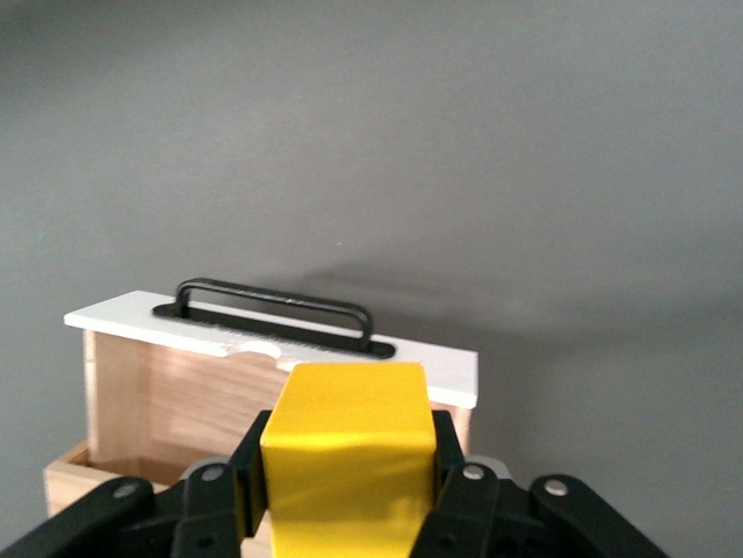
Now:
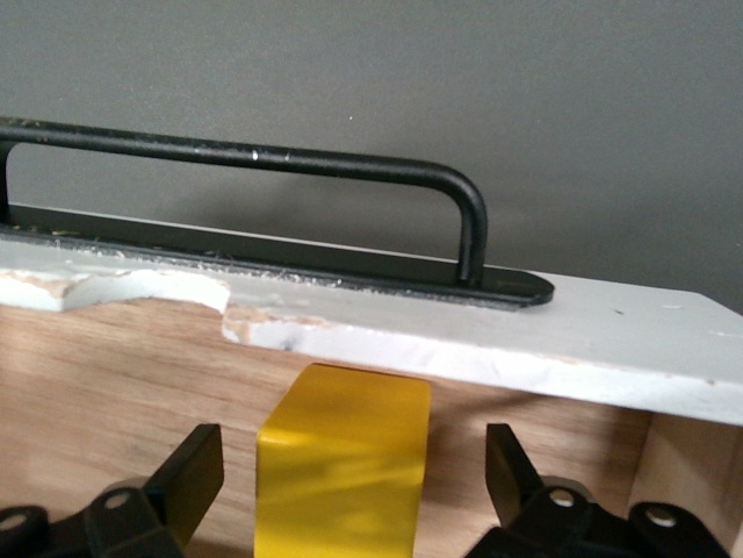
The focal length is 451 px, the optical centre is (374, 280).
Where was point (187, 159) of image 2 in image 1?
[264, 299]
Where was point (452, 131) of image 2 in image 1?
[394, 254]
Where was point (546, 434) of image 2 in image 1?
hidden
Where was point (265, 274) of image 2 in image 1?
[292, 344]
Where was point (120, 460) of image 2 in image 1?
[218, 421]
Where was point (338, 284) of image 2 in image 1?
[317, 348]
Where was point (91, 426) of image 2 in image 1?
[206, 403]
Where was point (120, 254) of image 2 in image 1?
[240, 333]
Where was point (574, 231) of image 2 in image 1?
[462, 310]
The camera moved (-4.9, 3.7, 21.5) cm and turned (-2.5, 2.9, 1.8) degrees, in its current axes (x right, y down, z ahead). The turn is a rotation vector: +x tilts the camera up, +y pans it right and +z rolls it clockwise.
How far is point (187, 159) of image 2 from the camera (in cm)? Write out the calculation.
Same point in image 1: (264, 299)
Lens distortion: small
With the camera's turn undone = (264, 299) rotated by (2.5, -2.9, -1.8) degrees = (240, 283)
Shift in y = 283 - 159 = 124 px
Pixels from centre = 283 - 280 = 3 px
Depth = (focal length * move down - pixels from centre * move ahead) / shift = (451 * 3.7 - 3 * 21.5) / 124 = (1668.7 - 64.5) / 124 = 1604.2 / 124 = 12.9 cm
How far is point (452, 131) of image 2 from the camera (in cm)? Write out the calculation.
Same point in image 1: (394, 254)
Lens distortion: small
With the camera's turn undone = (394, 254) rotated by (2.5, -2.9, -1.8) degrees = (370, 234)
Shift in y = 234 - 131 = 103 px
Pixels from centre = 234 - 280 = -46 px
Depth = (focal length * move down - pixels from centre * move ahead) / shift = (451 * 3.7 - (-46) * 21.5) / 103 = (1668.7 - (-989)) / 103 = 2657.7 / 103 = 25.8 cm
